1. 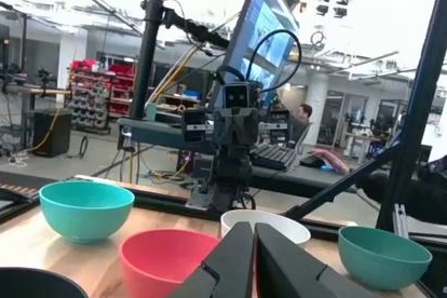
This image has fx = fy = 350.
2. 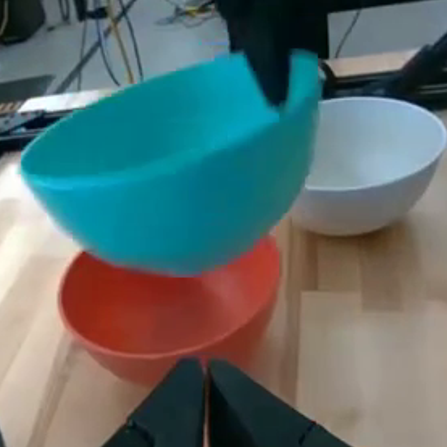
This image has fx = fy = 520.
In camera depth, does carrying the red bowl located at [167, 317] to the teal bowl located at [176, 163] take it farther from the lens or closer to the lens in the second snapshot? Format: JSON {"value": "closer"}
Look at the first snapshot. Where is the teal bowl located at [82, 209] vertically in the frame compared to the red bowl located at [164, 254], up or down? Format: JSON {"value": "up"}
